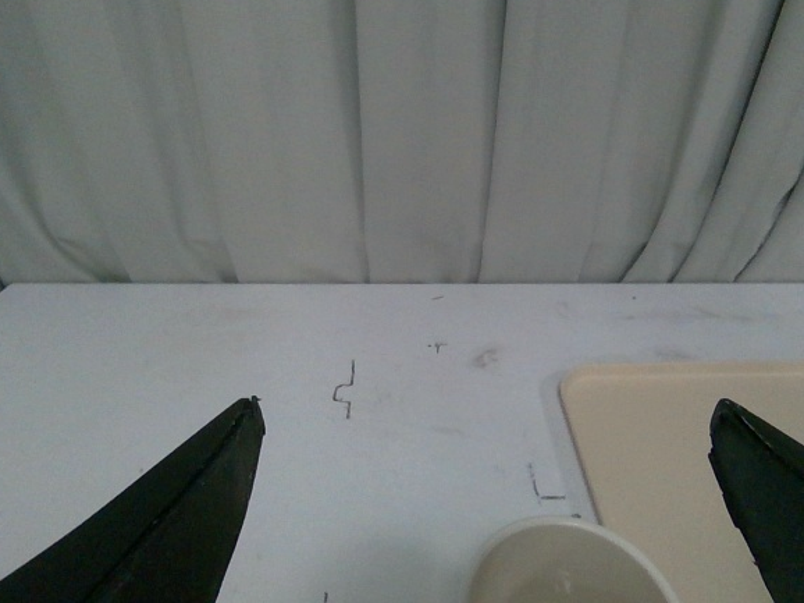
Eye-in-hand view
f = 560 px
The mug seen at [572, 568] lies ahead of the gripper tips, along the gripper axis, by 8.9 centimetres.
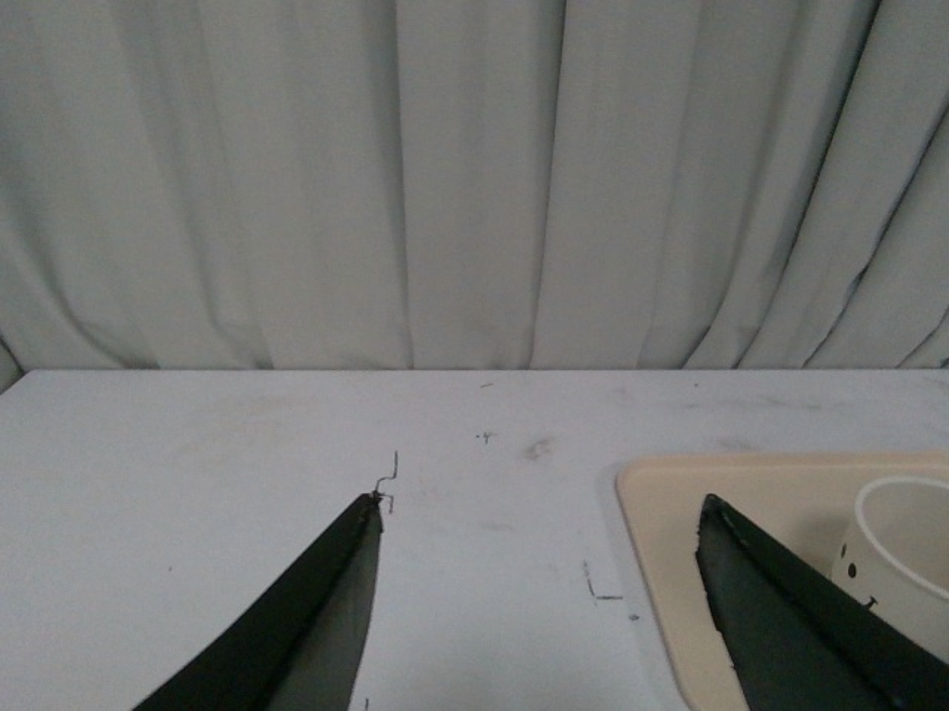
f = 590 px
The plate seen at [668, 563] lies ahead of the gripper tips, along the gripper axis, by 20.1 centimetres.
